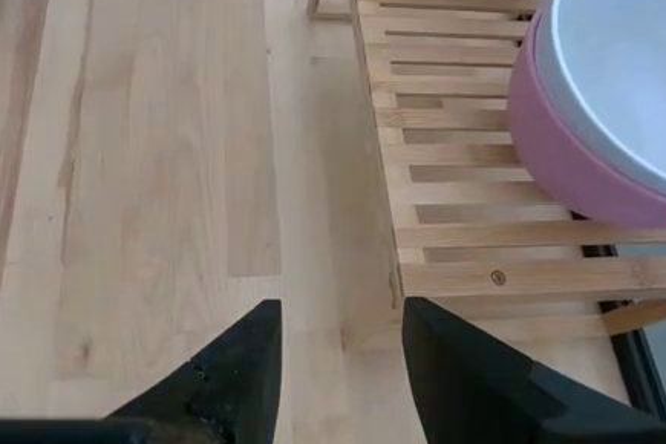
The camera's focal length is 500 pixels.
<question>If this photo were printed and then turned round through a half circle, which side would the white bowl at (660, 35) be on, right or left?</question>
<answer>left</answer>
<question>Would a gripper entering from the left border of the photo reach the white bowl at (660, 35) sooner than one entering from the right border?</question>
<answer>no</answer>
